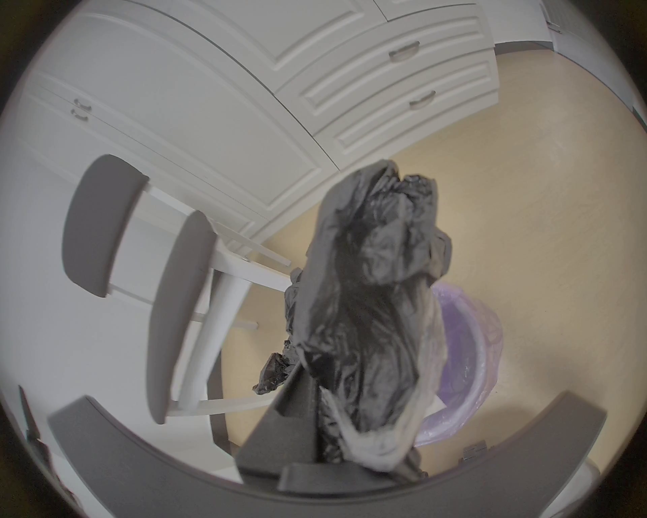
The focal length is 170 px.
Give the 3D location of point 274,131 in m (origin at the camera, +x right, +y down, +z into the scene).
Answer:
(-0.159, -0.410, 0.474)

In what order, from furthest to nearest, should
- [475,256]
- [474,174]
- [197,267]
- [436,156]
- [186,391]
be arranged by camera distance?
[436,156] → [474,174] → [475,256] → [186,391] → [197,267]

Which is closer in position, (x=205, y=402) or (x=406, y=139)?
(x=205, y=402)

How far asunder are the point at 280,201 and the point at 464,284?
2.393ft

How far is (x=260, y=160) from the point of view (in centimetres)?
55.2

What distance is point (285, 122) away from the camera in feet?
1.493

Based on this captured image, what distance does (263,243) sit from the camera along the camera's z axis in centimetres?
95.5

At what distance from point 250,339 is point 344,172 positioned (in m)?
0.854

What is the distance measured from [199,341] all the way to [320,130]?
643 mm

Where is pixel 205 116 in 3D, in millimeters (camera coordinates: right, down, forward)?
(-358, -432, 370)

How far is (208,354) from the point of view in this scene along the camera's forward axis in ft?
0.739

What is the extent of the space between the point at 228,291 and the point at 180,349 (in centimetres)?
10.6

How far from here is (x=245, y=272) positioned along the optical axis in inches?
9.15

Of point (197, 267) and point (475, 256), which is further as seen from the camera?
point (475, 256)

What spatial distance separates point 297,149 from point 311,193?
218mm

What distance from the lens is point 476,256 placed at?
0.351m

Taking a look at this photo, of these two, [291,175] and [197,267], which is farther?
[291,175]

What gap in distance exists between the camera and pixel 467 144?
437 mm

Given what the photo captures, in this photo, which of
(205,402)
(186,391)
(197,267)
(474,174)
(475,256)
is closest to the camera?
(197,267)

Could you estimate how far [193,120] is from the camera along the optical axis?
368mm

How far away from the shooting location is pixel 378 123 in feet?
1.627

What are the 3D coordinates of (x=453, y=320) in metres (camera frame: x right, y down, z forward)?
(0.161, 0.077, 0.181)

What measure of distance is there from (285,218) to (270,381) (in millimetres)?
812
